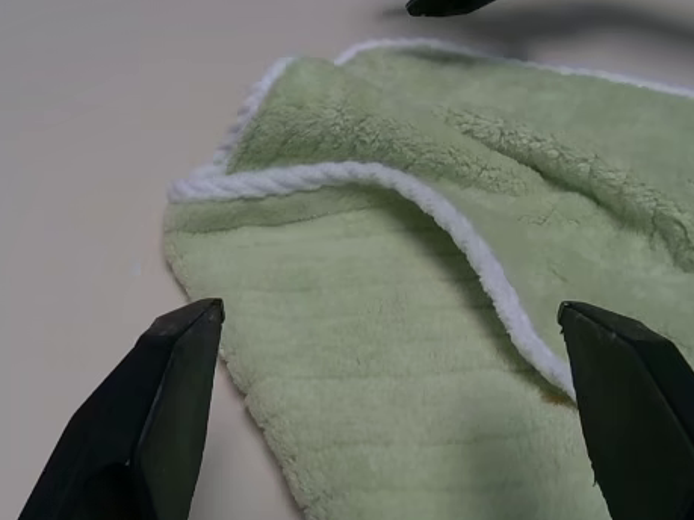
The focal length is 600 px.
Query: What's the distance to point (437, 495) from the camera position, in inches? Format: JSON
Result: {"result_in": 5.5}
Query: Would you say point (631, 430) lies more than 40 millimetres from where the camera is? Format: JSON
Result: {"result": true}
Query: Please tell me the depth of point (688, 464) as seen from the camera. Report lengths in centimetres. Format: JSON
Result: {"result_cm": 7.6}
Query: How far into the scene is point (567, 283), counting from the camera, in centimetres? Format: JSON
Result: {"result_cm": 18.5}
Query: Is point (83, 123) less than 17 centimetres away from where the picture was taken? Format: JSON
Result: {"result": false}
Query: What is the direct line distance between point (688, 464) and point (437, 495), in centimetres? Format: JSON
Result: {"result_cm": 7.4}
